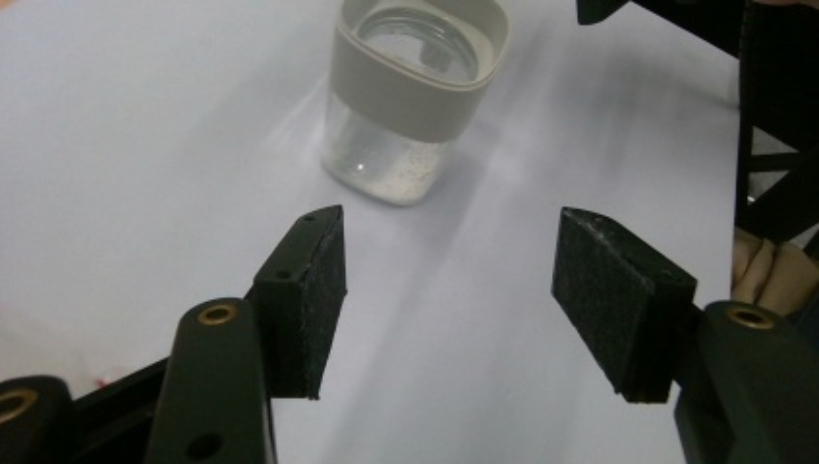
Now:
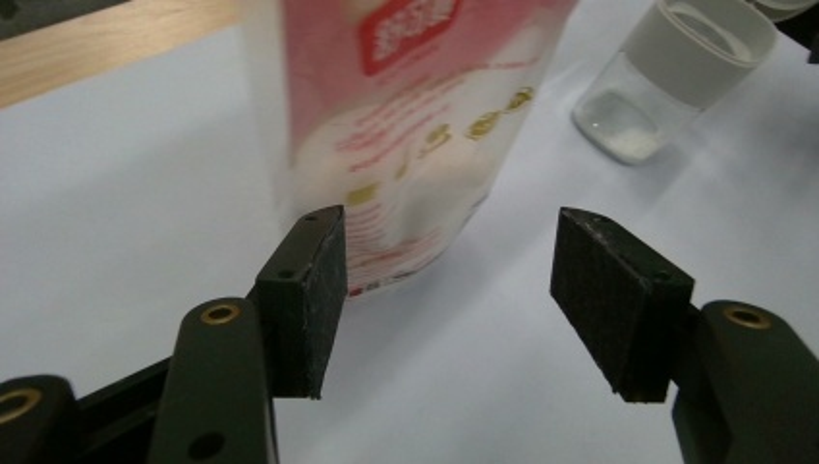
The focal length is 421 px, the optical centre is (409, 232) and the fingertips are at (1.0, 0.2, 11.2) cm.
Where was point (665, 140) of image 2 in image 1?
[432, 176]
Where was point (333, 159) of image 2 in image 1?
out of view
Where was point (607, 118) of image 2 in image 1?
[365, 160]
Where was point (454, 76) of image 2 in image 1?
out of view
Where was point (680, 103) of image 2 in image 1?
[421, 143]
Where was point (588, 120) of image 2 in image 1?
[339, 167]
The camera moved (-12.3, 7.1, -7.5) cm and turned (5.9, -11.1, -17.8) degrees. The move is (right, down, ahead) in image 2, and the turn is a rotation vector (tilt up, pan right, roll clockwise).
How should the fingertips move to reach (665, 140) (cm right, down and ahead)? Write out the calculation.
Same point in image 1: (432, 176)
Lens distortion: small
With the camera's turn undone = (432, 176) rotated by (-5.9, 11.1, 17.8) degrees = (524, 241)
Disparity in x = 524 - 665 = -141 px
Pixels from centre = 524 - 409 = 115 px
Depth = (focal length × move right - pixels from centre × move ahead) / disparity = (421 × (-12.3) - 115 × (-7.5)) / (-141) = (-5178.3 - (-862.5)) / (-141) = -4315.8 / (-141) = 30.6 cm
Right of the camera ≈ 18.8 cm
Down from the camera ≈ -6.8 cm
Offset = (right, down, depth) - fingertips = (18.8, -6.8, 30.6) - (1.0, 0.2, 11.2) = (17.8, -7.0, 19.4) cm
If I closed now, would that point be between the fingertips? no
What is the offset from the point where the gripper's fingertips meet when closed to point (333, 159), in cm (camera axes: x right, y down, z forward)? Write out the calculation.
Same point in image 1: out of view, so can't triangulate
Depth ≈ 12.5 cm
Right of the camera = (x - centre x) × depth / focal length = (333 - 409) × 12.5 / 421 = -2.3 cm
Down from the camera = (y - centre y) × depth / focal length = (159 - 232) × 12.5 / 421 = -2.2 cm
Offset = (right, down, depth) - fingertips = (-2.3, -2.2, 12.5) - (1.0, 0.2, 11.2) = (-3.3, -2.4, 1.3) cm
If I closed now, would that point be between the fingertips? no
